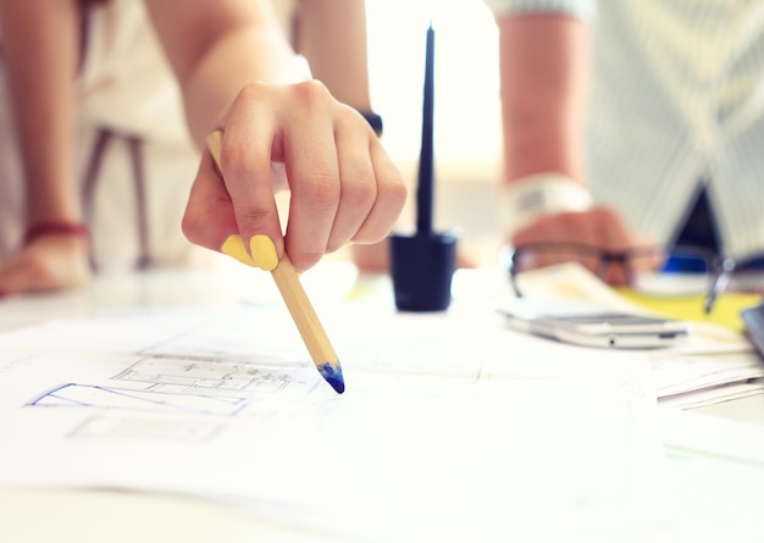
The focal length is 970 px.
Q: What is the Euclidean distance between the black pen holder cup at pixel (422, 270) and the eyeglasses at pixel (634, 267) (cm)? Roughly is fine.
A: They're about 22 centimeters apart.
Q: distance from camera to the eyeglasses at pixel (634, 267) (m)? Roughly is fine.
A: 0.73 meters, roughly.
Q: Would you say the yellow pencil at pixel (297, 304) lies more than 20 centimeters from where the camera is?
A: yes
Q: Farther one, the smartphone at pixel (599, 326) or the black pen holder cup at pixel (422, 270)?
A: The black pen holder cup is the farther one.
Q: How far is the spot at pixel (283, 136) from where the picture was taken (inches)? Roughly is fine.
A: 17 inches from the camera.
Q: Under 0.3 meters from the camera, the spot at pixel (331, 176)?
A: no
